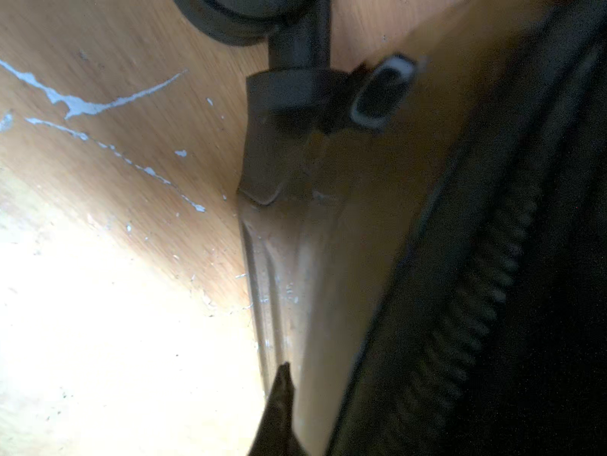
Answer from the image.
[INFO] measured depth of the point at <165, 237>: 12.0 cm
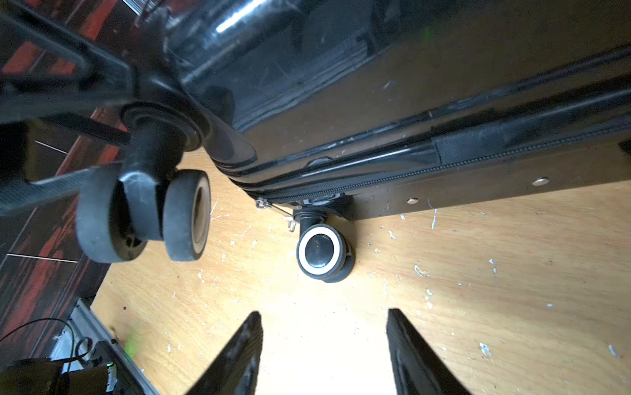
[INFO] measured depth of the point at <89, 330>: 48.5 cm
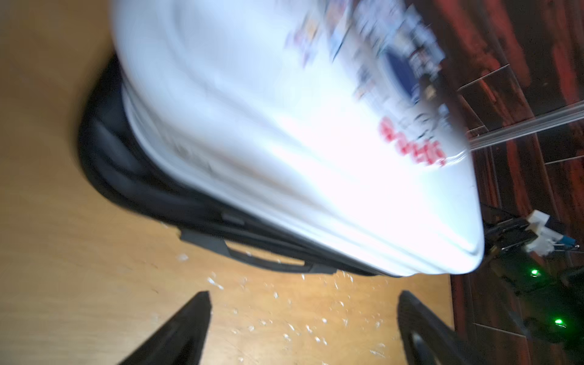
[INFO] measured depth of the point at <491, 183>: 70.1 cm
